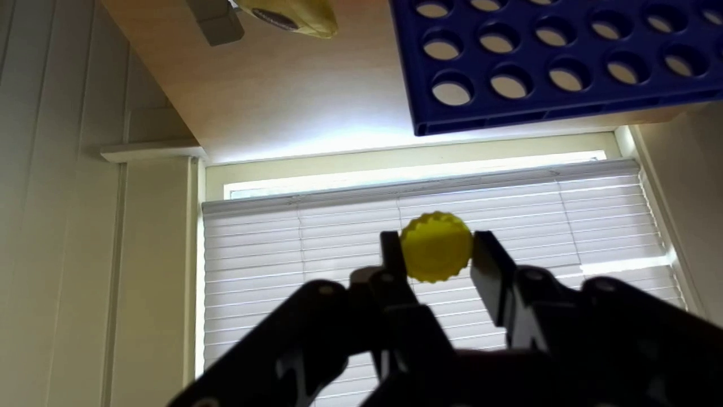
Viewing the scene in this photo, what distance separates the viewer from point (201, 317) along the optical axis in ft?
2.309

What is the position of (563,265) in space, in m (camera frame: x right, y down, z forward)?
(0.375, 0.112, 0.779)

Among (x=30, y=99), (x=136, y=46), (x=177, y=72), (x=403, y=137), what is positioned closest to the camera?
(x=136, y=46)

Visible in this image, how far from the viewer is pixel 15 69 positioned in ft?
2.867

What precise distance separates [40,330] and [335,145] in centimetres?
58.6

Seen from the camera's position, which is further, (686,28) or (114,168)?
(114,168)

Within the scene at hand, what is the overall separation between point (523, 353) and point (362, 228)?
0.687m

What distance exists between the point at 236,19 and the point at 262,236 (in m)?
0.443

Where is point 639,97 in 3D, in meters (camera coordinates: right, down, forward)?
(0.159, -0.063, 0.240)

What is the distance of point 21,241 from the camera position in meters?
0.744

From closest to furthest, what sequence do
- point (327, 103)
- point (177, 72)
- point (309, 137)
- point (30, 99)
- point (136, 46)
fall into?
point (136, 46), point (177, 72), point (327, 103), point (309, 137), point (30, 99)

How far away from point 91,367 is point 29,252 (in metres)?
0.245

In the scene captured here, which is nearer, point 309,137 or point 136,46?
point 136,46

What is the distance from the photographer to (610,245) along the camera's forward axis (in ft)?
2.619

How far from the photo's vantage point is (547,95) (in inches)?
9.50

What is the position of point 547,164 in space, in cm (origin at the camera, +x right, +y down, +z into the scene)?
(38.4, -8.8, 86.9)

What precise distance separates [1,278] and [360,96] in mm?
692

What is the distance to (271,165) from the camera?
84.8 centimetres

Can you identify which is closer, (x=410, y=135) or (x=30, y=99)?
(x=410, y=135)

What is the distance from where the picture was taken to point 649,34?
0.253 metres

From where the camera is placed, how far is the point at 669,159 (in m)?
0.845

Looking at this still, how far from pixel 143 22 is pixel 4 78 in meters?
0.663

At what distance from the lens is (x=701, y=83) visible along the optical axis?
0.240 m
